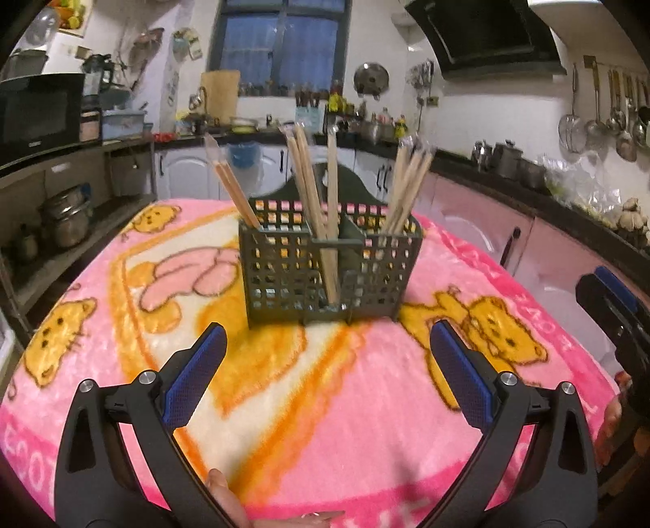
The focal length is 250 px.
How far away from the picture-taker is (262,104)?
163.7 cm

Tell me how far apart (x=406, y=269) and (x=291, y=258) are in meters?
0.122

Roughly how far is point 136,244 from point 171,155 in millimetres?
1153

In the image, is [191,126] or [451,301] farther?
[191,126]

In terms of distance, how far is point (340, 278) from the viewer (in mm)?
261

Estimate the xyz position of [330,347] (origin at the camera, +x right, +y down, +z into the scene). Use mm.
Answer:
(5, 89, 239)

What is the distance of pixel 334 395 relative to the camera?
18.9 cm

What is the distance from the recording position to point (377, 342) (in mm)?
251

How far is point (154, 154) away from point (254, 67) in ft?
3.714

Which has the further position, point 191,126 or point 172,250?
point 191,126

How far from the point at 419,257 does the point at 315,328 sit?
0.268 meters

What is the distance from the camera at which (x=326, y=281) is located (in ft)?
0.863

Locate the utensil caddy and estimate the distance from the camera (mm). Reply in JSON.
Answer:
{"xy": [329, 268], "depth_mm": 260}

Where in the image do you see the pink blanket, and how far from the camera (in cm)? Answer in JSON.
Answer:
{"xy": [365, 427], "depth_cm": 16.3}

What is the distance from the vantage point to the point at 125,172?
44.52 inches

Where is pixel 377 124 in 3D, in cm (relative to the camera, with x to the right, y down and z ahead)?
(33.1, -84.3, 138.9)

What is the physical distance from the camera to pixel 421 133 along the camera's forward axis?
1.588 metres

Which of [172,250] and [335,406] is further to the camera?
[172,250]

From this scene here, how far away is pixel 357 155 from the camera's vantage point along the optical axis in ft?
4.676
